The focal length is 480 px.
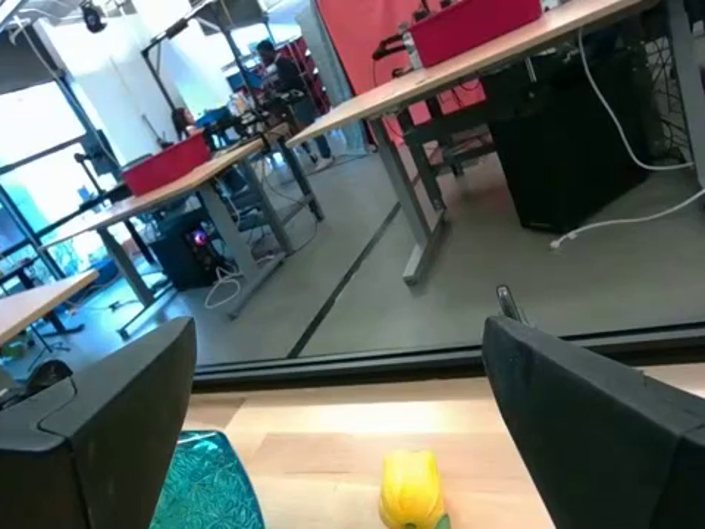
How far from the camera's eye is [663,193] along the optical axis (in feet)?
6.879

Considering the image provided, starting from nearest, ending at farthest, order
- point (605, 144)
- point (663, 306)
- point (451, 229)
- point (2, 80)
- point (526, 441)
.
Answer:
1. point (526, 441)
2. point (663, 306)
3. point (605, 144)
4. point (451, 229)
5. point (2, 80)

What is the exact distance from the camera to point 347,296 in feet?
8.066

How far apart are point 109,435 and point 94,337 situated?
3.830 metres

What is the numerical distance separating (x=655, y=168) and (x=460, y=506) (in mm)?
2334

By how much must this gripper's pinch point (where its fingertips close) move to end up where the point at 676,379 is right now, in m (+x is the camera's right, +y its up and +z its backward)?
(0.181, -0.047, -0.175)

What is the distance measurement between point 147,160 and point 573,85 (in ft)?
7.732

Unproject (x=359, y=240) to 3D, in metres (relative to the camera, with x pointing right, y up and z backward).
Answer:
(0.032, 0.154, -3.054)

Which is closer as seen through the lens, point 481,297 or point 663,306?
point 663,306

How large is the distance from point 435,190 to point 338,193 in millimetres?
1561

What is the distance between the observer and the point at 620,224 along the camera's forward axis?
2030 millimetres

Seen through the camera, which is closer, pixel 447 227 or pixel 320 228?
pixel 447 227

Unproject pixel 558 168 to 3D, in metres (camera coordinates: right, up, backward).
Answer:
(0.833, 0.393, -2.025)

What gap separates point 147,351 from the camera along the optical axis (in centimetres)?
8.2

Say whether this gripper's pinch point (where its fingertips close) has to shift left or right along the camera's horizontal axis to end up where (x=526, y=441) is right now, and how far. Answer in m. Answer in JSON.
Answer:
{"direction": "right", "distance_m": 0.033}

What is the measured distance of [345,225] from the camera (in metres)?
3.393

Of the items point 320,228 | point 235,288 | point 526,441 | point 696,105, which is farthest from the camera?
point 320,228

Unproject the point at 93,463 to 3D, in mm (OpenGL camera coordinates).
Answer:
(-35, -27, -61)

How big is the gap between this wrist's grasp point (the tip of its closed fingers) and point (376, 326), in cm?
199.5

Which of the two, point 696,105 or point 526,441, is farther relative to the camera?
point 696,105

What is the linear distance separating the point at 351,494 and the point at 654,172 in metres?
2.454

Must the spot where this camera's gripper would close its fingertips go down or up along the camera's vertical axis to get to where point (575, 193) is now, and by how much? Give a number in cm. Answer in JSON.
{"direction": "up", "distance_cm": 31.7}

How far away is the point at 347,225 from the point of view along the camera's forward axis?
3.377m

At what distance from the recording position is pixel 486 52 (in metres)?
1.832

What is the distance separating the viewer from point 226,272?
11.191 ft

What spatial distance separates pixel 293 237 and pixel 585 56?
7.428 ft

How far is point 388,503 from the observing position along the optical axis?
0.268 m
